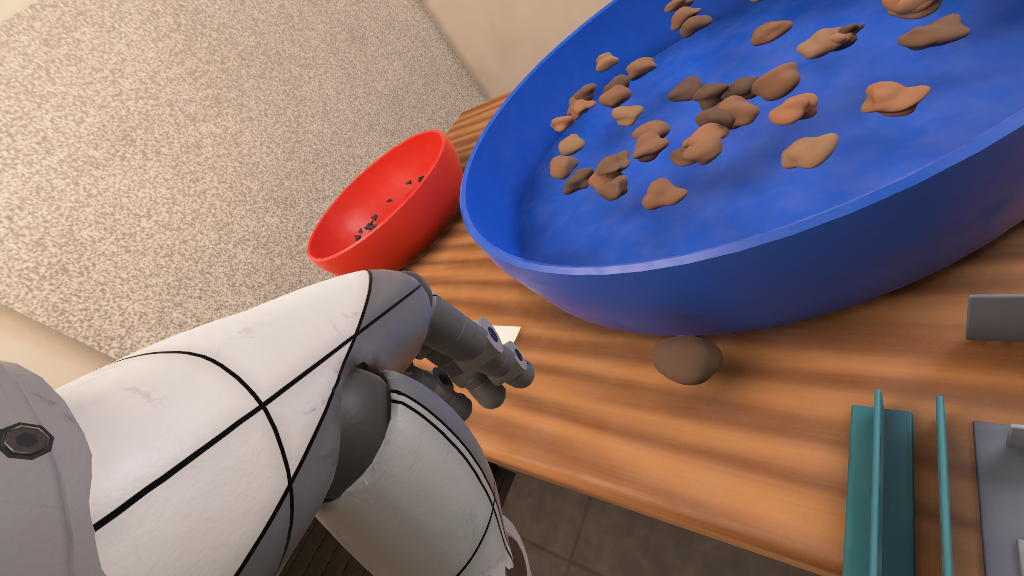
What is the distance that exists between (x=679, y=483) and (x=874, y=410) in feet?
0.512

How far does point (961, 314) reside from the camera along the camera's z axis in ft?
1.142

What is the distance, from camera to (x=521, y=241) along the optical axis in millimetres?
742

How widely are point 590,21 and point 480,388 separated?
86.0cm

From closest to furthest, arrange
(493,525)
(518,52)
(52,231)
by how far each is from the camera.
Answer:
(493,525)
(52,231)
(518,52)

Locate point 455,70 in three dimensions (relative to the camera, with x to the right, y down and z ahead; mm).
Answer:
(-301, -1160, 2382)

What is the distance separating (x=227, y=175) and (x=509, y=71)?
1454 millimetres

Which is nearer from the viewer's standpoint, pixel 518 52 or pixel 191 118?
pixel 191 118

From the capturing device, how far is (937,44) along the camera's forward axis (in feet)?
1.374

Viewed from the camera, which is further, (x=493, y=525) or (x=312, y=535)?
(x=312, y=535)

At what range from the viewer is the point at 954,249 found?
1.134 feet

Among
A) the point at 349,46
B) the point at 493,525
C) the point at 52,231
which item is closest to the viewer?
the point at 493,525

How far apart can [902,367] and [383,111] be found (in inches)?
83.32

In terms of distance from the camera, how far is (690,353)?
384mm

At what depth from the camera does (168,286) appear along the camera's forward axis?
145.4 cm

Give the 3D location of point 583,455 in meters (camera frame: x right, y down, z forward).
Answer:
(0.073, 0.171, 0.455)

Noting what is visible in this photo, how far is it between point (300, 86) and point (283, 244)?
2.099 feet

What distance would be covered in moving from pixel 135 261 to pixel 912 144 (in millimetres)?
1841

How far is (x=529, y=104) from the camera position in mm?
864

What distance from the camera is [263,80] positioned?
168.0 cm

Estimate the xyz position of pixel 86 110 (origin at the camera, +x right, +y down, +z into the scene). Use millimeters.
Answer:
(-1258, -525, 1320)

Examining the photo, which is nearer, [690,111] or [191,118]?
[690,111]

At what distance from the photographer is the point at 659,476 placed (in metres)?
0.400
